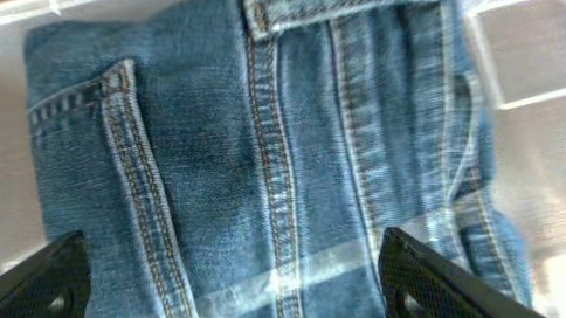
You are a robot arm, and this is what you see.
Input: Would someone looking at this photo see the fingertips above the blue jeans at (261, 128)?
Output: no
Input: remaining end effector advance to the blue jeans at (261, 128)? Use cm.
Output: 6.1 cm
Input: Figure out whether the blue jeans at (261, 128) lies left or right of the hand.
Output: right
